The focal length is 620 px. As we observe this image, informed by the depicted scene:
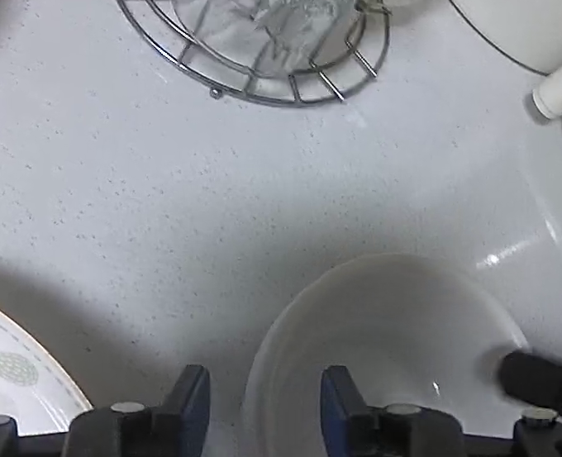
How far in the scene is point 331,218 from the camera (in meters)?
0.301

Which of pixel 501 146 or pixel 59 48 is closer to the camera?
pixel 59 48

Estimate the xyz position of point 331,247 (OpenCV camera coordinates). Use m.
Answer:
(0.024, 0.009, 0.295)

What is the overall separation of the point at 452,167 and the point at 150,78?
0.579 ft

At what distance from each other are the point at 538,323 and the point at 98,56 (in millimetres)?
279

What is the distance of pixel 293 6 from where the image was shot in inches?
9.74

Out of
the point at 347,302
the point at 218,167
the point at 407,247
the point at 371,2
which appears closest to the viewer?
the point at 347,302

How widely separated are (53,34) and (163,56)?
56mm

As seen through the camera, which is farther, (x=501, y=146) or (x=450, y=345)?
(x=501, y=146)

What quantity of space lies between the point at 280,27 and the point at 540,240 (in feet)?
0.693

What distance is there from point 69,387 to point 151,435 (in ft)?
0.261

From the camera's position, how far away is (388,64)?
1.177ft

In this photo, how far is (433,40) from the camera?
38.7 cm

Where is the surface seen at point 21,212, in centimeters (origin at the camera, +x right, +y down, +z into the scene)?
(-10.7, -0.7, 24.0)

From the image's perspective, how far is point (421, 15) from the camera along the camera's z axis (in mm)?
392

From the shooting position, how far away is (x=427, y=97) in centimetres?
36.3

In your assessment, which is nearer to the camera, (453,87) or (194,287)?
(194,287)

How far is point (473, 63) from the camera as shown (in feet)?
1.303

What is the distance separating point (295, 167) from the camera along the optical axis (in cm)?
30.3

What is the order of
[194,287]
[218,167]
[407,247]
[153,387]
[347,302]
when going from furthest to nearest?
1. [407,247]
2. [218,167]
3. [194,287]
4. [153,387]
5. [347,302]

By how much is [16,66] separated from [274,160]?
13.2cm

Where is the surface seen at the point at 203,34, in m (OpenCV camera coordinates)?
(-0.038, -0.097, 0.297)

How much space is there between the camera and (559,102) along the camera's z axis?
0.367 meters
